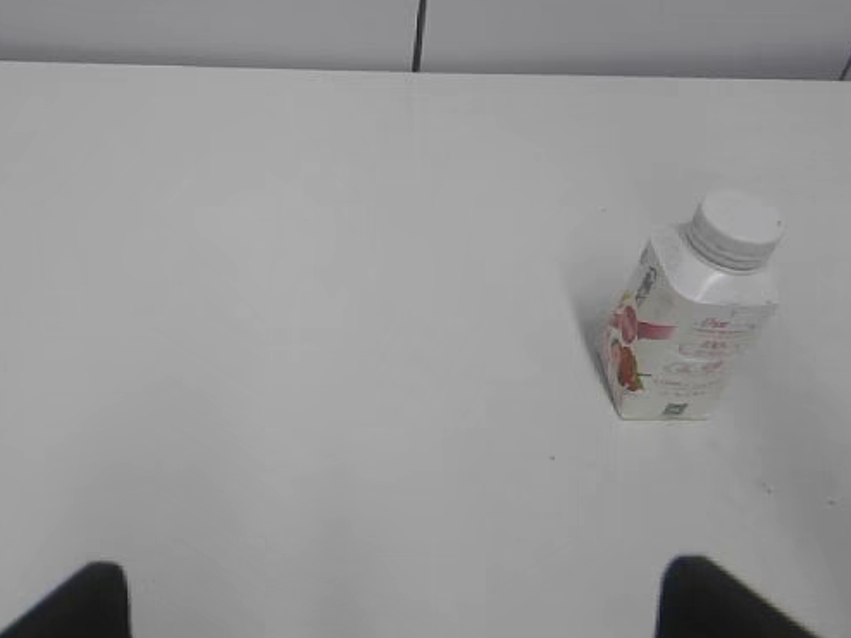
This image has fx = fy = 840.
* **Euclidean the cap at (x=732, y=231)–the bottle at (x=698, y=300):** 3.3 cm
* **width of the cap:** 3.6 cm
* **the bottle breadth:** 6.0 cm
* **the cap observed depth:** 36.6 cm
